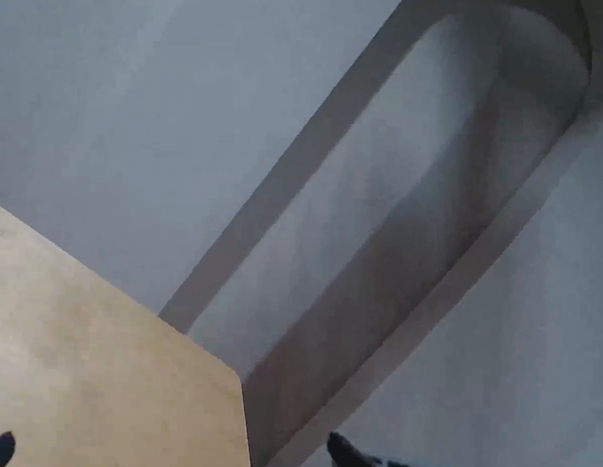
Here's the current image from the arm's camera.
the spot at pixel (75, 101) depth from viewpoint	156 centimetres
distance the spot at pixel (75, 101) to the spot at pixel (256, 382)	125 centimetres
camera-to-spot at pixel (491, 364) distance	189 centimetres
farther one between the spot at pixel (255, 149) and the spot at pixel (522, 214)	the spot at pixel (522, 214)
